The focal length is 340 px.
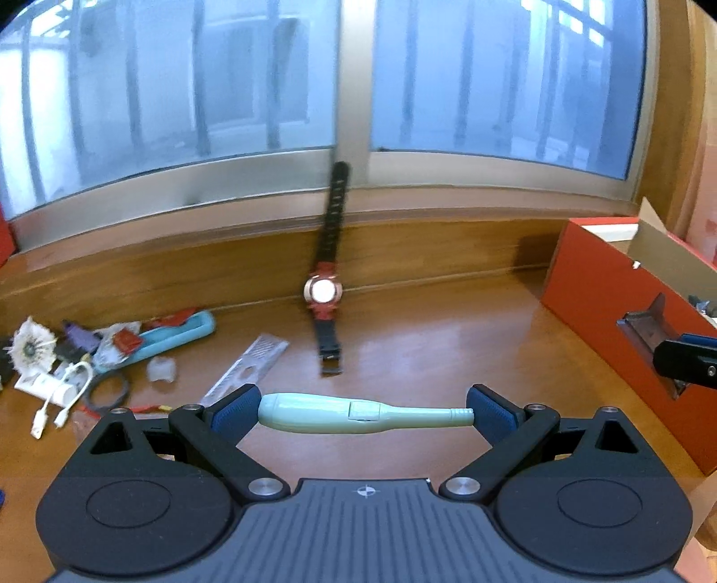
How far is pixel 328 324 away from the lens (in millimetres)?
341

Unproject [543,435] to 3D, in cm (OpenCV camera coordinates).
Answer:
(4.7, 3.4, 7.6)

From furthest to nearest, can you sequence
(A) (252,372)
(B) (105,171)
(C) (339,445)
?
(B) (105,171) → (A) (252,372) → (C) (339,445)

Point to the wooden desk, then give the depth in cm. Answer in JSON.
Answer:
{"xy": [448, 341], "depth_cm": 33.8}

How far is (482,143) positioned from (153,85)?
52.9 cm

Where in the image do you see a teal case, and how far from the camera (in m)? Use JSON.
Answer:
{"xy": [179, 337], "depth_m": 0.302}

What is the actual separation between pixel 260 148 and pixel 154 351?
302mm

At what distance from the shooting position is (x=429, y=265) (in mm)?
409

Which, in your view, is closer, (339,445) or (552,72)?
(339,445)

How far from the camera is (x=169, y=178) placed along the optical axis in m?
0.376

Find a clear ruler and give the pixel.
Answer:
(251, 368)

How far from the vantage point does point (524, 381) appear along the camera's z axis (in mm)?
295

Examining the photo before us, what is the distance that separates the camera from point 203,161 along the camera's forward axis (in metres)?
0.384

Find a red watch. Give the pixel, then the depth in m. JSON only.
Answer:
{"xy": [324, 292], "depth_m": 0.354}

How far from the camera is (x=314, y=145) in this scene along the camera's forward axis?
1.393 ft

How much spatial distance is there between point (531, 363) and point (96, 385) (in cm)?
44.8

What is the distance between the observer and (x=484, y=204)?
16.37 inches

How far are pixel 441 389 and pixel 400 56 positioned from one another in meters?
0.416

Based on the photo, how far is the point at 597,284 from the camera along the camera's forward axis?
31.3 cm

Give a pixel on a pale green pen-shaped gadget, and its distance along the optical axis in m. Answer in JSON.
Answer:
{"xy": [363, 415], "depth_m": 0.132}

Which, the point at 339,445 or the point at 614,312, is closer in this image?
the point at 339,445

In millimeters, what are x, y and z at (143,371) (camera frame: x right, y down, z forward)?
(-222, 63, 277)
